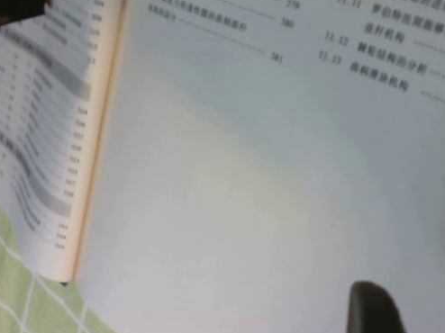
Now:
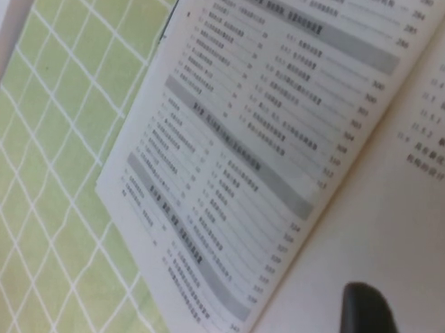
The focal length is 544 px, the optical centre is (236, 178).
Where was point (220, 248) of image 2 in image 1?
[37, 155]
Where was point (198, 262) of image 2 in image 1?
[28, 176]
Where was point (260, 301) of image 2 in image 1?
[78, 193]
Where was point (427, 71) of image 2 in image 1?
out of view
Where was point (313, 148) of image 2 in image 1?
[80, 25]
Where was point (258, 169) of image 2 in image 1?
[50, 66]
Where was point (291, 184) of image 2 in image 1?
[72, 69]
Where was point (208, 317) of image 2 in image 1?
[39, 223]
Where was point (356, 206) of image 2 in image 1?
[127, 72]
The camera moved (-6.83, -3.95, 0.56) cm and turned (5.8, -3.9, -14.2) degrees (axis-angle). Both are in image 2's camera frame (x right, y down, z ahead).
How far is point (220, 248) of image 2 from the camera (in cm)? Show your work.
In image 1: (37, 155)
Lens distortion: small
Without the rotation = (37, 155) rotated by (-5.8, 3.9, 14.2) degrees = (83, 167)
Shift in x = 83 − 220 = -137 px
Pixels from centre = 83 − 236 = -153 px
Depth = (focal length × move right − pixels from centre × move ahead) / shift = (544 × (-6.83) − (-153) × 0.56) / (-137) = (-3715.52 − (-85.68)) / (-137) = -3629.84 / (-137) = 26.5 cm
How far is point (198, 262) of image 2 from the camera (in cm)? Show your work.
In image 1: (28, 176)
Lens distortion: small
Without the rotation = (28, 176) rotated by (-5.8, 3.9, 14.2) degrees = (69, 185)
Shift in x = 69 − 198 = -129 px
Pixels from centre = 69 − 236 = -167 px
Depth = (focal length × move right − pixels from centre × move ahead) / shift = (544 × (-6.83) − (-167) × 0.56) / (-129) = (-3715.52 − (-93.52)) / (-129) = -3622 / (-129) = 28.1 cm
